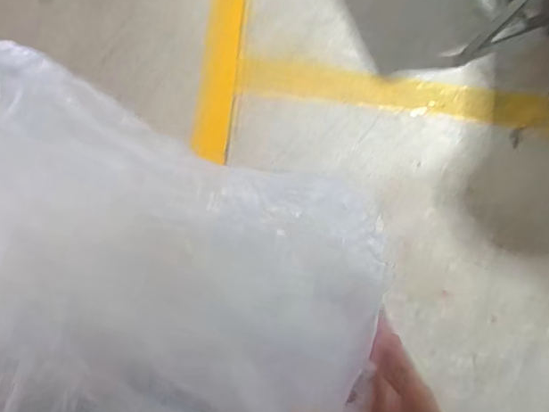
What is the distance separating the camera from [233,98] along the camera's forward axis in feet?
5.041

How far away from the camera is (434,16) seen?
1667 millimetres

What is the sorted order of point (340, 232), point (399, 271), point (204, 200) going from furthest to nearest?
1. point (399, 271)
2. point (340, 232)
3. point (204, 200)

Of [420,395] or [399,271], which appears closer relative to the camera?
[420,395]

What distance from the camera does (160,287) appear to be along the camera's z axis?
0.889 feet

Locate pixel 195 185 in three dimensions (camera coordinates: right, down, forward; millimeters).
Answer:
(-44, -11, 274)

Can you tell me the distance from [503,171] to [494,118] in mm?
167

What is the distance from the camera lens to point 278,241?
1.005 feet

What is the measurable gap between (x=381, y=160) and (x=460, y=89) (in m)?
0.360

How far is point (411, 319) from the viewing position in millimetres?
1507

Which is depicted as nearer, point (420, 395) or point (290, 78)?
point (420, 395)

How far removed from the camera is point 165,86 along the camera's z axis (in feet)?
4.930

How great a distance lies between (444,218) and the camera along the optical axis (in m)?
1.570

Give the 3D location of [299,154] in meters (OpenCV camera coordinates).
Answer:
(0.062, -0.149, 1.513)

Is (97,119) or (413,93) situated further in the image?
(413,93)

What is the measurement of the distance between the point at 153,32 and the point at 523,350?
1.385 meters

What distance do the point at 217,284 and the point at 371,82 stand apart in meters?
1.443

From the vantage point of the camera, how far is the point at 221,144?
1.496 metres

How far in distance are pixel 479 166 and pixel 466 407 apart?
0.678 m

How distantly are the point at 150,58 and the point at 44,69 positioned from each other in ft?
4.372

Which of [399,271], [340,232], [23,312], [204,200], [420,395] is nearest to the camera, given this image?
[23,312]

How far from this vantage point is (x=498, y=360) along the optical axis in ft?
5.050

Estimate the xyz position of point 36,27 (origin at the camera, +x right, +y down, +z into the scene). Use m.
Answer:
(-0.731, -0.549, 1.472)
